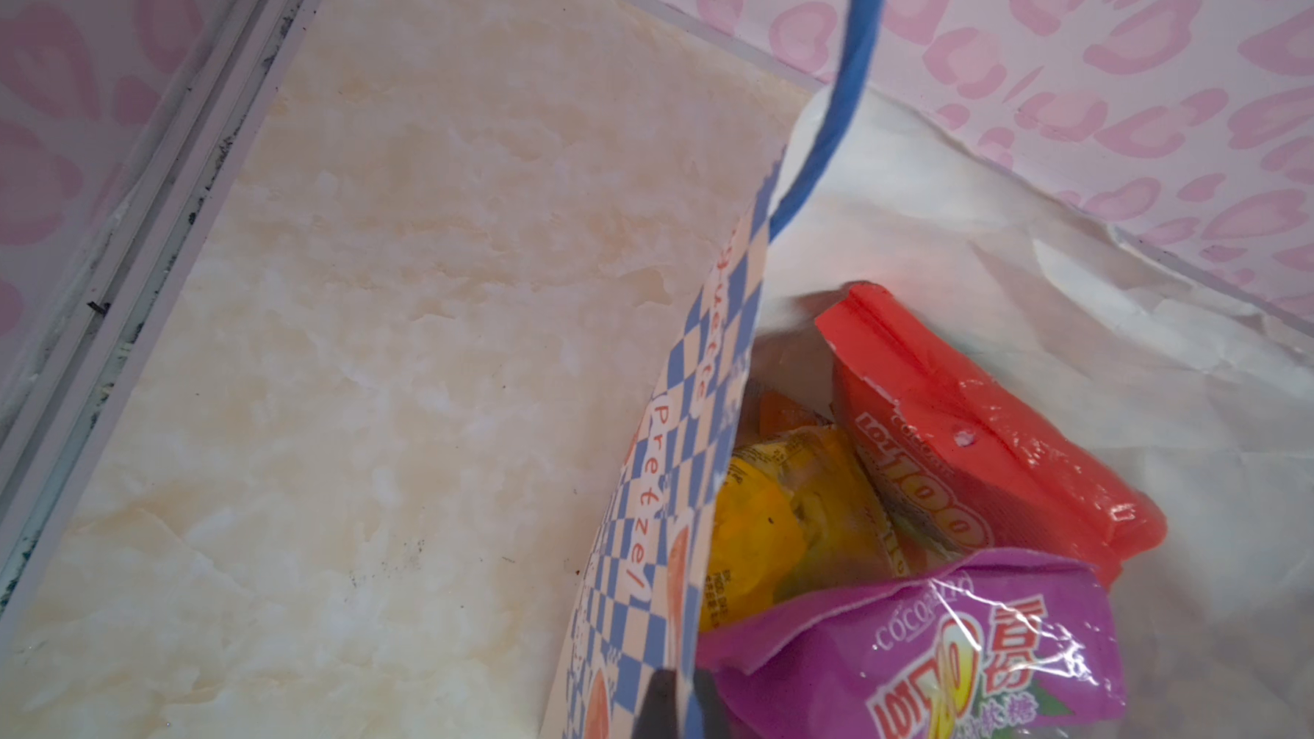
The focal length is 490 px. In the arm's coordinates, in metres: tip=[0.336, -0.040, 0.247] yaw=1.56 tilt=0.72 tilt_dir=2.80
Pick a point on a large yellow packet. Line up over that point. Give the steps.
Large yellow packet: pixel (801, 536)
Going straight down, the gripper lands at: (634, 654)
Offset right in the picture ≈ 0.085 m
Offset up in the picture ≈ 0.027 m
Picture right, in the arm's axes = (cos(yaw), sin(yaw)) = (cos(1.56), sin(1.56)) = (0.011, 1.000)
Picture up, in the arm's axes = (-sin(yaw), cos(yaw)) = (-1.000, 0.011)
Move = offset right × picture right + offset up × picture up = 0.085 × (0.011, 1.000) + 0.027 × (-1.000, 0.011) = (-0.026, 0.085) m
Target = tip + move = (0.336, -0.040) + (-0.026, 0.085) = (0.310, 0.045) m
Distance to move = √((-0.026)² + 0.085²) = 0.089 m
Already lined up (within 0.02 m)? 0.089 ≥ 0.02, so no
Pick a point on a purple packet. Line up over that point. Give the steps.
Purple packet: pixel (904, 693)
Going straight down, the gripper lands at: (634, 654)
Offset right in the picture ≈ 0.069 m
Offset up in the picture ≈ -0.010 m
Picture right, in the arm's axes = (cos(yaw), sin(yaw)) = (cos(1.56), sin(1.56)) = (0.011, 1.000)
Picture up, in the arm's axes = (-sin(yaw), cos(yaw)) = (-1.000, 0.011)
Move = offset right × picture right + offset up × picture up = 0.069 × (0.011, 1.000) + (-0.010) × (-1.000, 0.011) = (0.011, 0.069) m
Target = tip + move = (0.336, -0.040) + (0.011, 0.069) = (0.347, 0.029) m
Distance to move = √(0.011² + 0.069²) = 0.070 m
Already lined up (within 0.02 m)? 0.070 ≥ 0.02, so no
